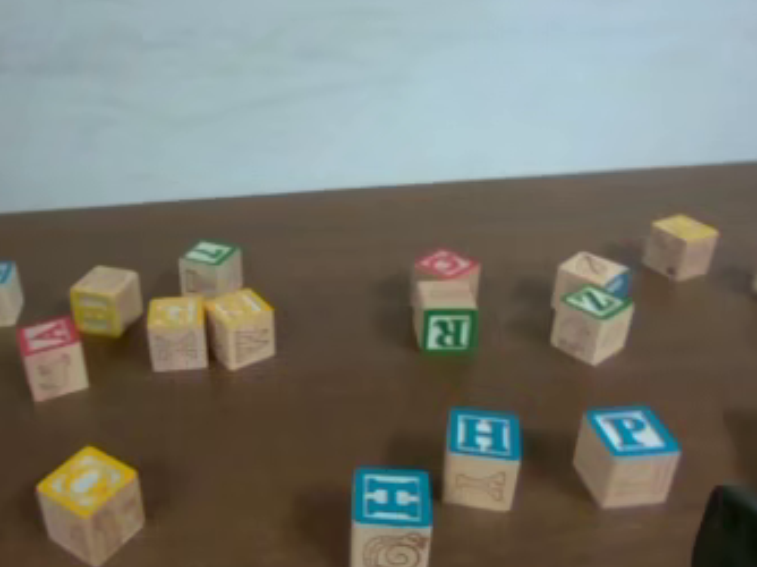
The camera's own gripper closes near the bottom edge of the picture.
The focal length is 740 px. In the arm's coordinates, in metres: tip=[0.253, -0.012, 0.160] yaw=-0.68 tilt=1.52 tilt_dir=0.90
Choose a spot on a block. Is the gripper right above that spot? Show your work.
Block: at (390, 536)
Where the gripper would land: below the picture
Error right in the picture: about 0.035 m
Error up in the picture: about 0.131 m
Picture right, in the arm's axes = (cos(yaw), sin(yaw)) = (cos(-0.68), sin(-0.68)) = (0.778, -0.629)
Picture up, in the arm's axes = (-sin(yaw), cos(yaw)) = (0.629, 0.778)
Move = error right * picture right + error up * picture up = 0.035 * (0.778, -0.629) + 0.131 * (0.629, 0.778) = (0.110, 0.080) m
Target = tip + move = (0.253, -0.012) + (0.110, 0.080) = (0.363, 0.068) m
Distance to move = sqrt(0.110^2 + 0.080^2) = 0.136 m
Lined up (within 0.02 m)? 0.136 >= 0.02, so no
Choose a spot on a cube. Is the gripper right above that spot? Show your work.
Cube: at (628, 452)
Where the gripper would land: below the picture
Error right in the picture: about 0.140 m
Error up in the picture: about 0.169 m
Picture right, in the arm's axes = (cos(yaw), sin(yaw)) = (cos(-0.68), sin(-0.68)) = (0.778, -0.629)
Picture up, in the arm's axes = (-sin(yaw), cos(yaw)) = (0.629, 0.778)
Move = error right * picture right + error up * picture up = 0.140 * (0.778, -0.629) + 0.169 * (0.629, 0.778) = (0.215, 0.043) m
Target = tip + move = (0.253, -0.012) + (0.215, 0.043) = (0.468, 0.031) m
Distance to move = sqrt(0.215^2 + 0.043^2) = 0.219 m
Lined up (within 0.02 m)? 0.219 >= 0.02, so no
